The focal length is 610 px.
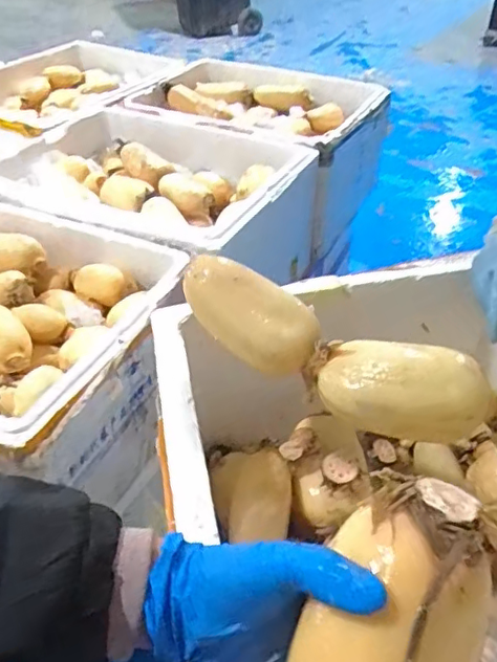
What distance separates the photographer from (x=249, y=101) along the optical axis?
1675 millimetres

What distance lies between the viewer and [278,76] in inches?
65.91

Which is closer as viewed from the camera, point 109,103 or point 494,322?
point 494,322

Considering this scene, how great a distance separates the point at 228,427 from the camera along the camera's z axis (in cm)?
76.0

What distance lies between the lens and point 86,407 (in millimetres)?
817

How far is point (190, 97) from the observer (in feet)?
5.327

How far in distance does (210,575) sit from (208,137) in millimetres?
1289

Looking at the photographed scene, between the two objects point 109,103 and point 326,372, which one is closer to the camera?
point 326,372

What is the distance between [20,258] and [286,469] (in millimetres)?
686

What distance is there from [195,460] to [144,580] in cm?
19.8

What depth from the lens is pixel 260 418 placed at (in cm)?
76.4

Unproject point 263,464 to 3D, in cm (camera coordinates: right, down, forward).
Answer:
(1.6, 14.4, 66.6)

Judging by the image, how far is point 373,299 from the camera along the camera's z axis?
0.669 meters

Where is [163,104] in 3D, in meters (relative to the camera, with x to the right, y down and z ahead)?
(-0.222, -0.590, 1.585)

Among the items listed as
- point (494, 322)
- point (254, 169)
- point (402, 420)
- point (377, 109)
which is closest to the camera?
point (402, 420)

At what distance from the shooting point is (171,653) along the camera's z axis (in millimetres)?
317

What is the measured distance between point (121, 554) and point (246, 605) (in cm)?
7.1

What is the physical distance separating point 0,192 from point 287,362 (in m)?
0.914

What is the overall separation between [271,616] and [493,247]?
46.5 cm

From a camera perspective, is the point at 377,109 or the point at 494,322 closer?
the point at 494,322

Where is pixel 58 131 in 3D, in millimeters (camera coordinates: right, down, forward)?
(-470, -493, 1511)

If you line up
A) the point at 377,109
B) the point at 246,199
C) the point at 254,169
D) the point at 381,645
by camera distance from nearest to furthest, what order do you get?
the point at 381,645 < the point at 246,199 < the point at 254,169 < the point at 377,109

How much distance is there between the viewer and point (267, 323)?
531 mm
